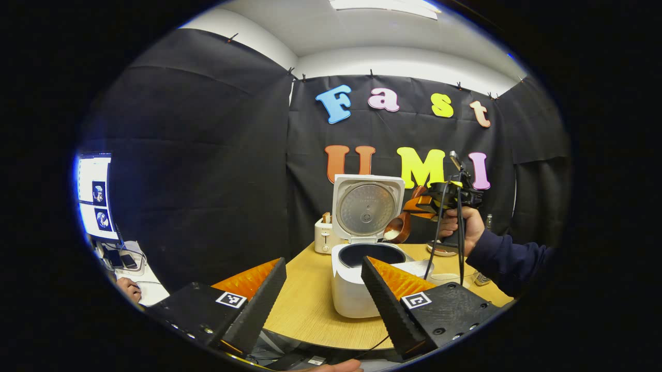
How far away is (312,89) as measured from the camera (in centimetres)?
106.0

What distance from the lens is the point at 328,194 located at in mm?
1020

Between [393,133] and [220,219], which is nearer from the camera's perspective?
[220,219]

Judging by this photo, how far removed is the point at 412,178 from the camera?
3.085 feet

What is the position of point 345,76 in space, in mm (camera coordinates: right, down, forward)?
(120, -998, 1004)

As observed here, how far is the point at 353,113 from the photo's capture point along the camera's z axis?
1013mm

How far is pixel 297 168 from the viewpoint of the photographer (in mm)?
1037

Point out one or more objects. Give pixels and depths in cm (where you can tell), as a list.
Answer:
- spoon (397,228)
- toaster (325,234): 69.0 cm
- table (305,305): 33.0 cm
- upright lid (366,206): 48.9 cm
- dark sleeve (509,258)
- cooker (357,281): 25.0 cm

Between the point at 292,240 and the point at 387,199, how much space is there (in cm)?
84.1

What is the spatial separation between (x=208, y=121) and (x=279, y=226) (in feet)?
2.601

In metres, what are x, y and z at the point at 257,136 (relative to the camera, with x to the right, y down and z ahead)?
(-0.408, -0.334, 0.821)

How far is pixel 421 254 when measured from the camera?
648 mm

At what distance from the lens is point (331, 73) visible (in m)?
1.045

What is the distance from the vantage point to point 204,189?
575 mm

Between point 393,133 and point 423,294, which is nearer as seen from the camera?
point 423,294

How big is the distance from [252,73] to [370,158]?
38.83 inches

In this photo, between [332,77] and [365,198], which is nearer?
[365,198]

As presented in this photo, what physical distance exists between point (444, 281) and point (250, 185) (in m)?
0.987
